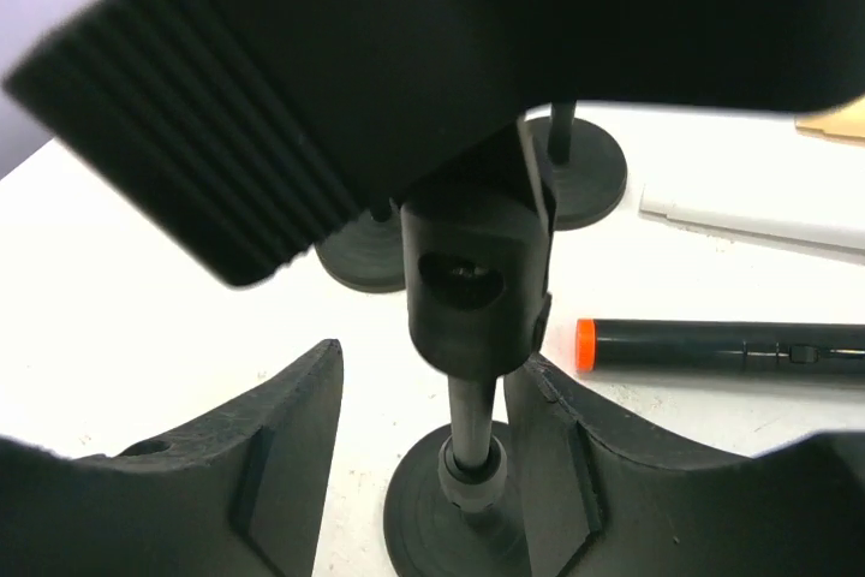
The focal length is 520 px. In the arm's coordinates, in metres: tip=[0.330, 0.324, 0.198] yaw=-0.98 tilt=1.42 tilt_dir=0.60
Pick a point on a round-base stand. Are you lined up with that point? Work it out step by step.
Round-base stand: pixel (446, 543)
Spot straight below the gripper: (466, 485)
Offset right in the picture ≈ -0.012 m
Offset up in the picture ≈ -0.033 m
Picture right, in the arm's axes = (cos(yaw), sin(yaw)) = (cos(-0.98), sin(-0.98)) = (0.557, -0.830)
Picture up, in the arm's axes = (-sin(yaw), cos(yaw)) = (0.830, 0.557)
Move = offset right * picture right + offset up * picture up = -0.012 * (0.557, -0.830) + (-0.033) * (0.830, 0.557) = (-0.034, -0.008) m
Target = tip + move = (0.330, 0.324) + (-0.034, -0.008) = (0.296, 0.316) m
Length of the move = sqrt((-0.034)^2 + (-0.008)^2) = 0.035 m
Lined up (within 0.02 m)? 0.035 >= 0.02, so no
